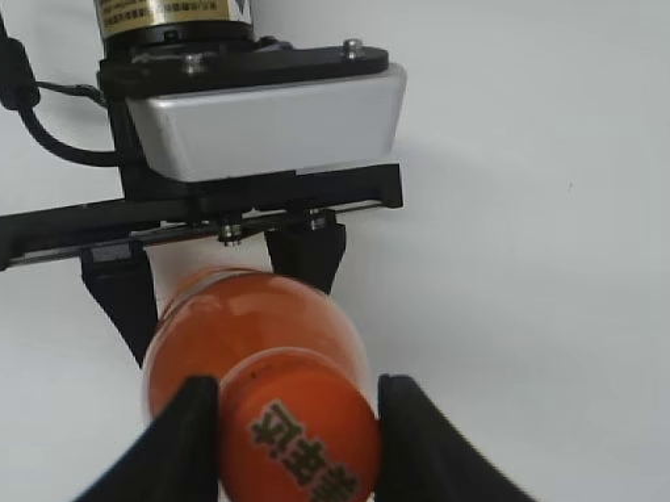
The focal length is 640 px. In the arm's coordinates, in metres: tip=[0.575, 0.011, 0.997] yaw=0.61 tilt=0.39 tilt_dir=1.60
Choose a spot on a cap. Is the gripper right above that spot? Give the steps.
Cap: pixel (300, 455)
Going straight down, the gripper lands at: (300, 426)
Error right in the picture: about -0.004 m
Error up in the picture: about 0.001 m
Picture right, in the arm's axes = (cos(yaw), sin(yaw)) = (cos(0.61), sin(0.61)) = (0.820, 0.573)
Picture up, in the arm's axes = (-sin(yaw), cos(yaw)) = (-0.573, 0.820)
Move = error right * picture right + error up * picture up = -0.004 * (0.820, 0.573) + 0.001 * (-0.573, 0.820) = (-0.004, -0.001) m
Target = tip + move = (0.575, 0.011) + (-0.004, -0.001) = (0.571, 0.010) m
Length of the move = sqrt((-0.004)^2 + (-0.001)^2) = 0.004 m
Lined up (within 0.02 m)? 0.004 < 0.02, so yes
